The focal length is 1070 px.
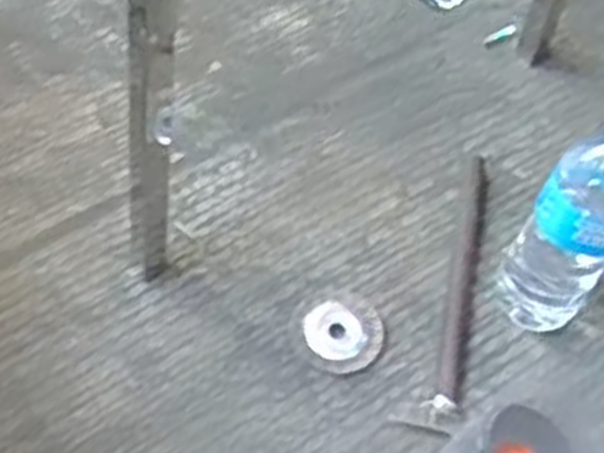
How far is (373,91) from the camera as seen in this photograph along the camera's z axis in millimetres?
1135

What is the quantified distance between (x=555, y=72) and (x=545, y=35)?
4.1 cm

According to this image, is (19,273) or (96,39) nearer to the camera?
(19,273)

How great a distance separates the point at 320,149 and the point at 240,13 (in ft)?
0.717

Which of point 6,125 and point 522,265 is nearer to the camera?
point 522,265

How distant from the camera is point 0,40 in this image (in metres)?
1.133

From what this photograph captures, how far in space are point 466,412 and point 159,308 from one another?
288mm

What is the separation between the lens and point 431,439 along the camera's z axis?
0.935 metres

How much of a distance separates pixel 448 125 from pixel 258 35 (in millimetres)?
224

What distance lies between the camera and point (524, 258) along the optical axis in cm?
97.1

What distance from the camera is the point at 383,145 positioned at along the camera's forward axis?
1090 millimetres

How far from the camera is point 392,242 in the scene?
3.393 ft

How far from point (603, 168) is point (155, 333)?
41.0 centimetres

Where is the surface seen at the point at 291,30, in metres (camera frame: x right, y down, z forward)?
(-0.011, -0.213, 1.165)

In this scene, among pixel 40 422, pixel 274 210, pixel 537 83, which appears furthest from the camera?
pixel 537 83

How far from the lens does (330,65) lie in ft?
3.760

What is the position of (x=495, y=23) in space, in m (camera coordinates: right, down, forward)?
(0.214, -0.225, 1.204)

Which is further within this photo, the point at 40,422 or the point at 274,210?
the point at 274,210

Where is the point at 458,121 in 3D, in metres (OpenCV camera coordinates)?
(0.160, -0.109, 1.117)

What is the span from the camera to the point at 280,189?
1.059m

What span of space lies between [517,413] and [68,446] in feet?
1.218

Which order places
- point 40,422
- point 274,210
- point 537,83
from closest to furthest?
1. point 40,422
2. point 274,210
3. point 537,83

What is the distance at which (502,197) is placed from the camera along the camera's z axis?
1090 millimetres
